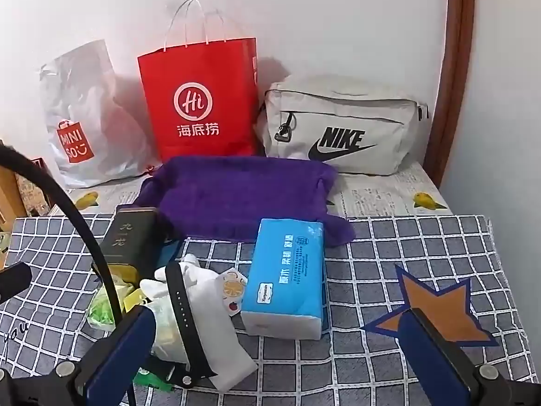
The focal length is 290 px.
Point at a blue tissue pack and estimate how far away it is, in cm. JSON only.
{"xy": [283, 299], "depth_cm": 30.1}
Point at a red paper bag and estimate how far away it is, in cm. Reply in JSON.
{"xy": [200, 88], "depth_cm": 51.0}
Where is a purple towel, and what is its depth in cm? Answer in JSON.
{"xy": [210, 197], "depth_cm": 53.1}
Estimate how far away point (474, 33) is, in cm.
44.8
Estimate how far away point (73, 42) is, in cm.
50.5
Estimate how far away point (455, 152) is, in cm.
65.6
